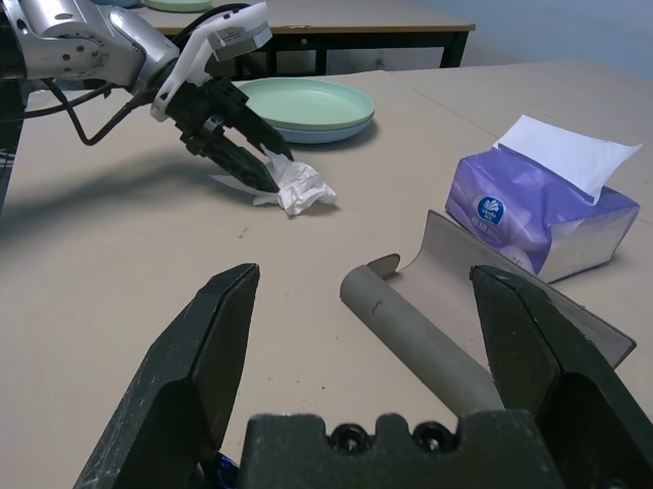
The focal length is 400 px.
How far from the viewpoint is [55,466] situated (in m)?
0.18

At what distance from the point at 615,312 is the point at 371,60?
1.83 meters

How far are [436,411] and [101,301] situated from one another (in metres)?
0.22

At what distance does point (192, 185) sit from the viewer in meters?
0.39

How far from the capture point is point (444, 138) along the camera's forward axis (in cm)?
54.1

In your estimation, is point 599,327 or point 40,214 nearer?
point 599,327

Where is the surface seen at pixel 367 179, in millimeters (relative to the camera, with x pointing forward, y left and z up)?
(429, -46, 68)

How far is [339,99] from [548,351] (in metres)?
0.55

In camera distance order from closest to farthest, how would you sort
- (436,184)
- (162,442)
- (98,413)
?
(162,442), (98,413), (436,184)

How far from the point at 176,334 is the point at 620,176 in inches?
22.84

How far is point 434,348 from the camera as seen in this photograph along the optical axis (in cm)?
23.4

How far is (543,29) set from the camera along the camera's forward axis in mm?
1490

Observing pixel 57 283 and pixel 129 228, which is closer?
pixel 57 283

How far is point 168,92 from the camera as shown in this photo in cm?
32.0

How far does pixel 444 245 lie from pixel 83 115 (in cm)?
46.2

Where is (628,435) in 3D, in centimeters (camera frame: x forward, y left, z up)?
(6.3, -4.8, -3.1)

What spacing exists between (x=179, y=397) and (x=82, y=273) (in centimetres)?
25.3

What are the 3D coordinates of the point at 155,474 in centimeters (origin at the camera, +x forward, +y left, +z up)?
(6.8, 2.9, -4.0)

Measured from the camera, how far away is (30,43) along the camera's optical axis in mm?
273

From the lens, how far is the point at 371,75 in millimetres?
742

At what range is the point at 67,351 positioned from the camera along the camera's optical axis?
231 millimetres

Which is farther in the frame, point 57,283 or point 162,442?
point 57,283

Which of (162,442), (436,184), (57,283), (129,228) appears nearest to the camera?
(162,442)
